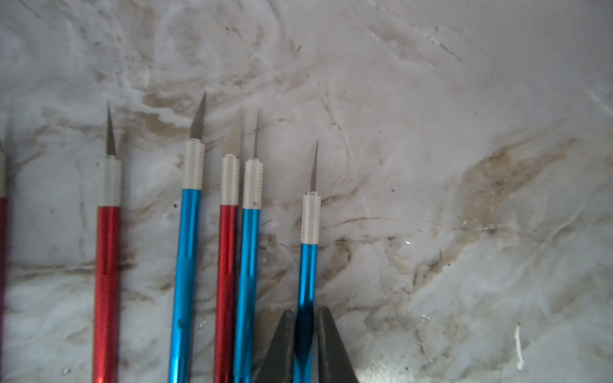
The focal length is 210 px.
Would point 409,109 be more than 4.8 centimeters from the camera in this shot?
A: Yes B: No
A
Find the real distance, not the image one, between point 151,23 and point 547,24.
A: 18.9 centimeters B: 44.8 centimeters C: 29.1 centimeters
A
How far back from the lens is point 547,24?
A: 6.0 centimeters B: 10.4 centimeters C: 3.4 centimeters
B
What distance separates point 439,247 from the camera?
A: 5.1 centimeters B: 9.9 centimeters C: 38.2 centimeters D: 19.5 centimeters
B
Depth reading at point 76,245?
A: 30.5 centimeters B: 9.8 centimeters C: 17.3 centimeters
B
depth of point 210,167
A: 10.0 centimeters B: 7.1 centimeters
A
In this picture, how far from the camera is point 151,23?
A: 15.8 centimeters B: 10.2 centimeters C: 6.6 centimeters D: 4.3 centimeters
B
